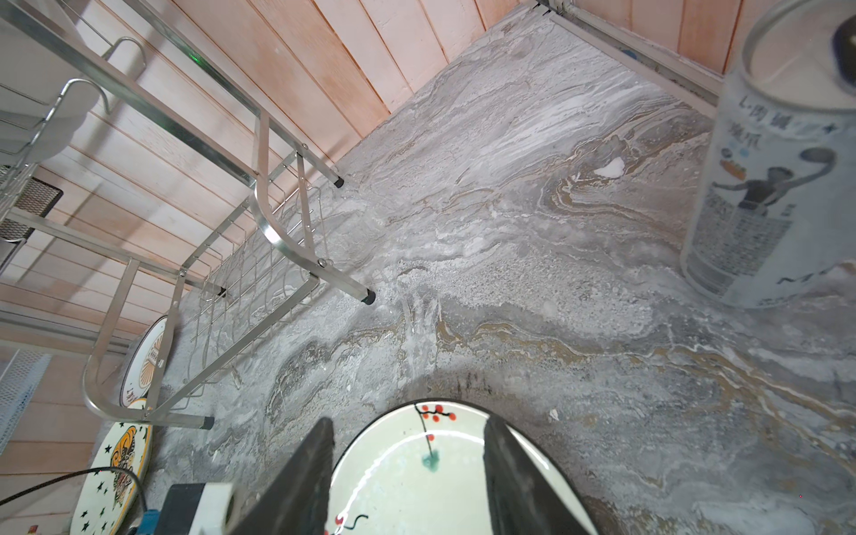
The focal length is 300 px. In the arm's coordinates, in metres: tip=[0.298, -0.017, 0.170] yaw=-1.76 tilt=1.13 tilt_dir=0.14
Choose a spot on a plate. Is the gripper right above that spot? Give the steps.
Plate: at (408, 474)
Where the gripper would land: (533, 448)
Gap right in the image ≈ -0.087 m
Gap up in the image ≈ -0.014 m
Image right, in the arm's axes = (cos(yaw), sin(yaw)) = (cos(-1.76), sin(-1.76)) = (-0.188, -0.982)
Image up, in the arm's axes = (-sin(yaw), cos(yaw)) = (0.982, -0.188)
Move = gap right × image right + gap up × image up = -0.087 × (-0.188, -0.982) + (-0.014) × (0.982, -0.188) = (0.003, 0.088) m
New position = tip + move = (0.298, -0.017) + (0.003, 0.088) = (0.301, 0.071) m
Distance to move = √(0.003² + 0.088²) = 0.088 m
Lined up (within 0.02 m)? 0.088 ≥ 0.02, so no
